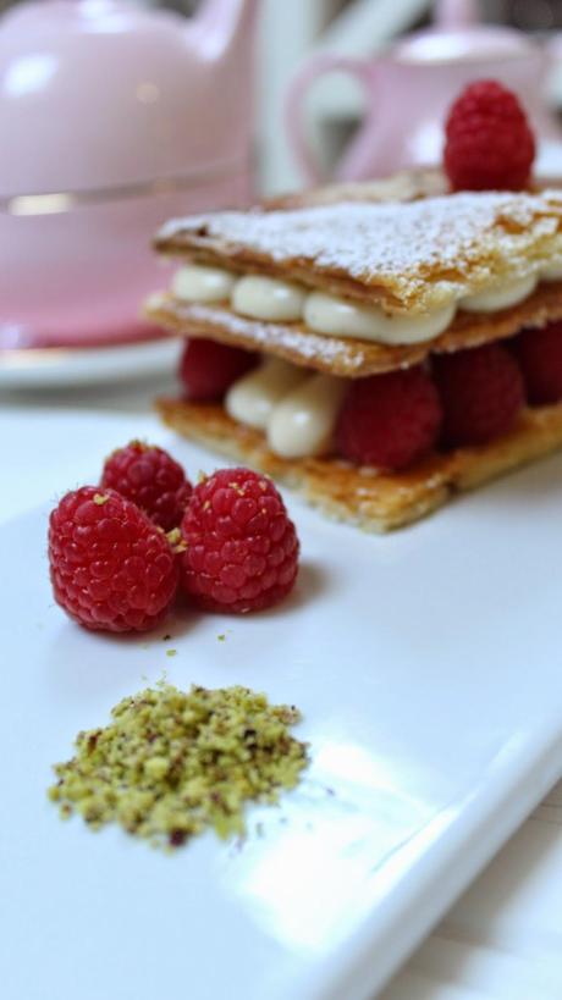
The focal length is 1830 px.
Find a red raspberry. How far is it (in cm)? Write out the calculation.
Location: (109, 562)
Endpoints: (69, 493), (148, 628)
Apparent span = sqrt((148 - 69)^2 + (628 - 493)^2) = 156 px
Real span ≈ 2.8 cm
Depth = focal length * real span / apparent span = 1830 * 2.8 / 156 = 32.8 cm
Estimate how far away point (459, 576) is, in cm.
35.2
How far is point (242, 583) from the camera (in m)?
0.337
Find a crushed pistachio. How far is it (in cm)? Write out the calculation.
Location: (181, 763)
Endpoints: (49, 790), (303, 744)
Apparent span = sqrt((303 - 49)^2 + (790 - 744)^2) = 258 px
Real span ≈ 4.1 cm
Depth = focal length * real span / apparent span = 1830 * 4.1 / 258 = 29.1 cm
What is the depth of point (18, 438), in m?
0.451
